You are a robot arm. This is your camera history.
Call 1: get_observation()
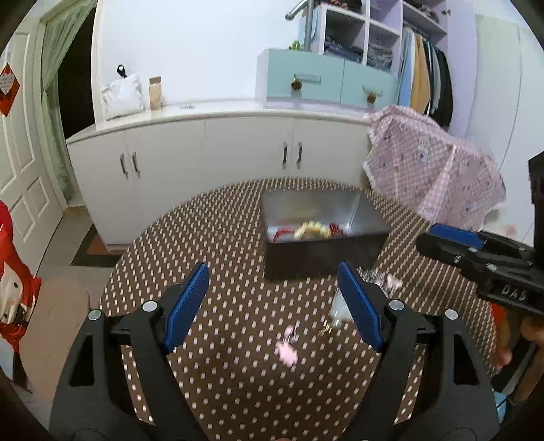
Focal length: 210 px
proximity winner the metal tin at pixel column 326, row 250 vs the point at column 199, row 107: the metal tin at pixel column 326, row 250
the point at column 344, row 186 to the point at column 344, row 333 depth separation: 10 inches
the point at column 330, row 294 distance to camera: 8 inches
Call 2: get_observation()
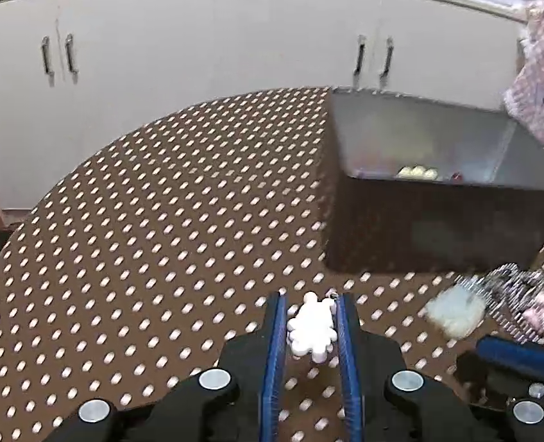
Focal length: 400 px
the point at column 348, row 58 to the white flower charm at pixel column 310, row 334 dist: 33 inches
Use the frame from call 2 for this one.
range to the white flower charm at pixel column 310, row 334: 5 inches
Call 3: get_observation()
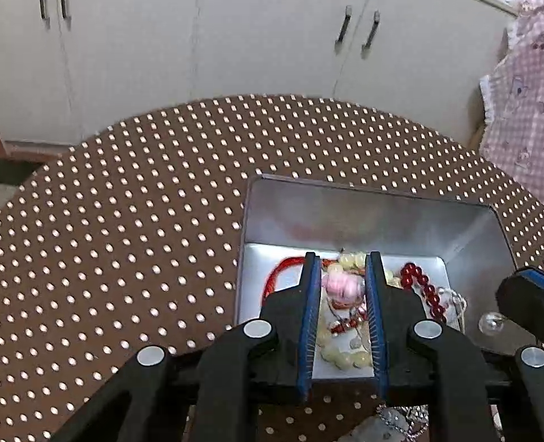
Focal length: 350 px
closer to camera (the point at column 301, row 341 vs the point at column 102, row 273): the point at column 301, row 341
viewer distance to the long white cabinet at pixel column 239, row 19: 27 inches
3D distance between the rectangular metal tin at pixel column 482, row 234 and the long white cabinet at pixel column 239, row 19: 28 inches
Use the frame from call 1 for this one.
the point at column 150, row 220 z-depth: 38 inches
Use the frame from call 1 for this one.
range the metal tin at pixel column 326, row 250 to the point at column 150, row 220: 40 inches
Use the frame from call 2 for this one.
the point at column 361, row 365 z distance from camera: 3 inches
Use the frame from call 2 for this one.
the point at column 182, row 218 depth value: 9 inches
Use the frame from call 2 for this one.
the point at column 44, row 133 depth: 36 inches
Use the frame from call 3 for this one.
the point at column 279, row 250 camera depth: 8 inches
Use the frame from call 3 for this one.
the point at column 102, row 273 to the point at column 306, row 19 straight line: 28 inches
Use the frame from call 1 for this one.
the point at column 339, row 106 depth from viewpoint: 36 inches
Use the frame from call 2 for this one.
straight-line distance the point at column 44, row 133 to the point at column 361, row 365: 43 inches
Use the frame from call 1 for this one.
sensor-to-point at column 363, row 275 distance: 9 inches
